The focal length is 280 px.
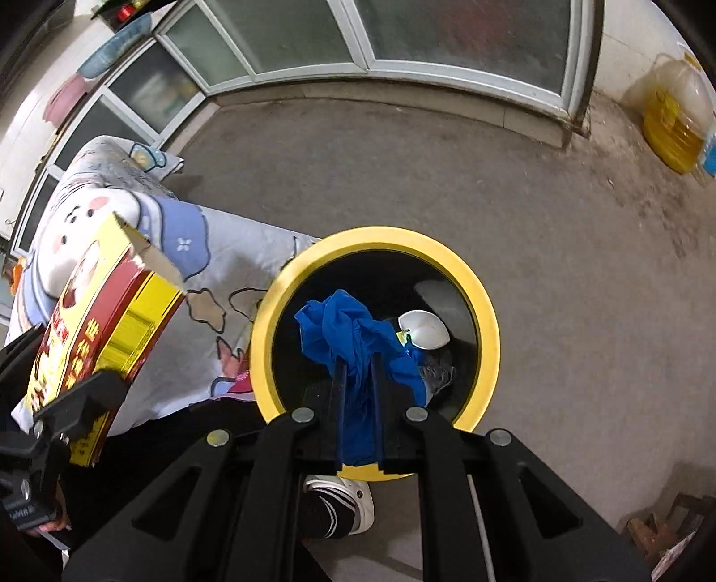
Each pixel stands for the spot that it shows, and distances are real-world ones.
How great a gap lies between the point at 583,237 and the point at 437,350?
45.7cm

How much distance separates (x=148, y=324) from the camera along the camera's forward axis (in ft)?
0.274

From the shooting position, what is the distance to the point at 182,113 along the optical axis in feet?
3.635

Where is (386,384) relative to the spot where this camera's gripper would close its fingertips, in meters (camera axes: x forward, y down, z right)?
(-0.029, -0.001, 0.009)

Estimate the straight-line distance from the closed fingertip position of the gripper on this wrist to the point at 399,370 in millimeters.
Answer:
19

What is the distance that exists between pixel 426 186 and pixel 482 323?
48.6 cm

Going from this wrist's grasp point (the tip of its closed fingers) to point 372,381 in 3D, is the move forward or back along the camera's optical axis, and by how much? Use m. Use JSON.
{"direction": "back", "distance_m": 0.024}

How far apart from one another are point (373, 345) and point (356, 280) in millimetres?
244

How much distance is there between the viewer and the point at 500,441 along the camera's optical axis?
62 millimetres

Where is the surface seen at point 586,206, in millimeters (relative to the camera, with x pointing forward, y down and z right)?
(478, -210, 561)

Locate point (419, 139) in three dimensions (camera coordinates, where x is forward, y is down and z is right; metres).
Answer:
(0.682, -0.432, 0.172)

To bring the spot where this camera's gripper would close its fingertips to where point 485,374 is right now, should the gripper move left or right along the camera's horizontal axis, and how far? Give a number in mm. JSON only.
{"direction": "right", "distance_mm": 114}

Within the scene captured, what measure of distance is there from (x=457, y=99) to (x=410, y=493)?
98.7 centimetres

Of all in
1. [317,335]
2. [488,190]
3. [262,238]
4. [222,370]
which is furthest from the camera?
[488,190]

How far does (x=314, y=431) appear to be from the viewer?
73 mm

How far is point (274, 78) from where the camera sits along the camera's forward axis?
2.728 feet

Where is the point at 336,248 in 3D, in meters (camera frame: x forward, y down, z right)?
(0.314, -0.050, -0.025)

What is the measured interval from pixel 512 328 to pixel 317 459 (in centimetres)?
51.5

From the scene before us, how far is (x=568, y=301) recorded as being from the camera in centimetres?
44.6

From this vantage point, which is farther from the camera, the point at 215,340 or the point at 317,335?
the point at 215,340

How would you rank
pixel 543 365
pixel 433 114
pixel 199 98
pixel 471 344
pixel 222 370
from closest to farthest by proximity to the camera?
pixel 222 370 < pixel 471 344 < pixel 543 365 < pixel 433 114 < pixel 199 98

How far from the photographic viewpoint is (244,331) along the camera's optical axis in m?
0.288

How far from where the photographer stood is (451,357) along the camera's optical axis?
366 mm

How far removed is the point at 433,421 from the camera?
7.5cm

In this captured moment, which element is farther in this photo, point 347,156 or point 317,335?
point 347,156

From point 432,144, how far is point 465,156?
0.101 m

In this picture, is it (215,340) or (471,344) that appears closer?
(215,340)
